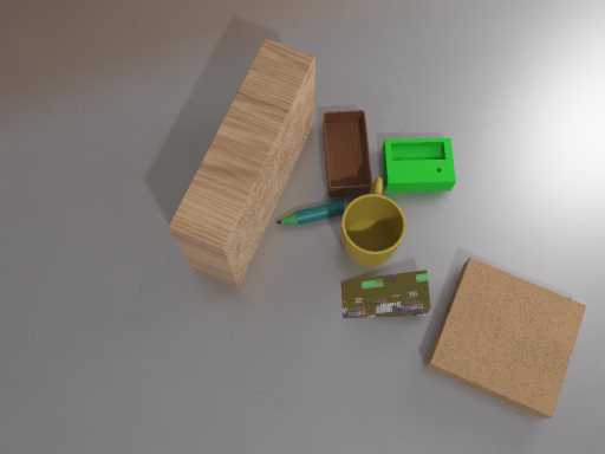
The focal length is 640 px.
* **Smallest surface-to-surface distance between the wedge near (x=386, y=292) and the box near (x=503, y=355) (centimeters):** 2.2
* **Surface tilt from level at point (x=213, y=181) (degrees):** 0
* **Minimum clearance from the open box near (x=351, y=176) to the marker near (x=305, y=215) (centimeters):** 1.0
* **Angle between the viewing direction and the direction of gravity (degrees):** 20
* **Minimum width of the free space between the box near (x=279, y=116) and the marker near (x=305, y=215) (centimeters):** 1.0
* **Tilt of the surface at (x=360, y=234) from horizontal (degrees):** 0
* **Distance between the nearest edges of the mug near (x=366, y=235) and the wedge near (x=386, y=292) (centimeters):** 1.5
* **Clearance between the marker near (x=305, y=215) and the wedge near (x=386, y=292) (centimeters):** 8.4
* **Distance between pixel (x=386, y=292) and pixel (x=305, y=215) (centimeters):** 14.3
